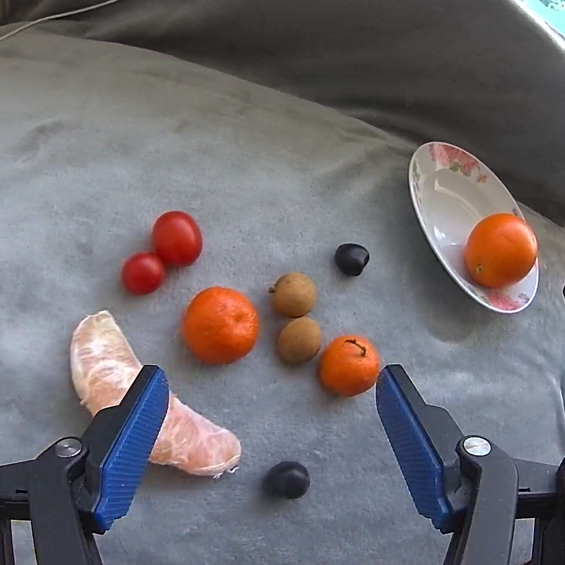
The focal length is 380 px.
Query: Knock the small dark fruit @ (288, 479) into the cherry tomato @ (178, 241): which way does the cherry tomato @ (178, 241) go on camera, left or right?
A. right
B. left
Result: B
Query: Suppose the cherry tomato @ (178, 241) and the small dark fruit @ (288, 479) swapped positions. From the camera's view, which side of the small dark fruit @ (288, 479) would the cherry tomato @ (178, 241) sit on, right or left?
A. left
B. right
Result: B
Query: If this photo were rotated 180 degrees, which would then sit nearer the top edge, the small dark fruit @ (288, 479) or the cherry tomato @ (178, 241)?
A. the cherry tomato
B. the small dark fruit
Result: B
